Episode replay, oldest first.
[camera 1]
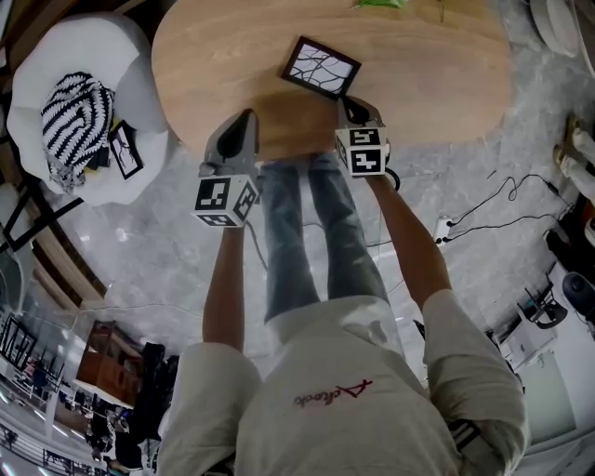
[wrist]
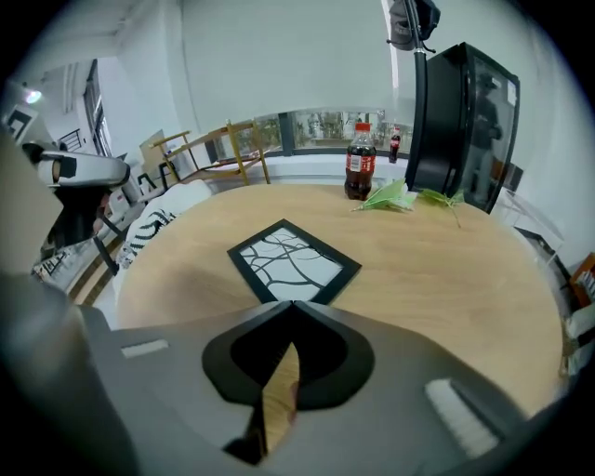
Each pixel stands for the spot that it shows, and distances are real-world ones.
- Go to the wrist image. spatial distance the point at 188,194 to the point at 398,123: 58 inches.
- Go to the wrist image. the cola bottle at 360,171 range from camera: 10 inches.
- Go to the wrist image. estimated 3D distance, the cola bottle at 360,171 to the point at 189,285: 14 inches.
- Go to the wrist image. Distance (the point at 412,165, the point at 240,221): 29 inches.
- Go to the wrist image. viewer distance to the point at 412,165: 19 inches.
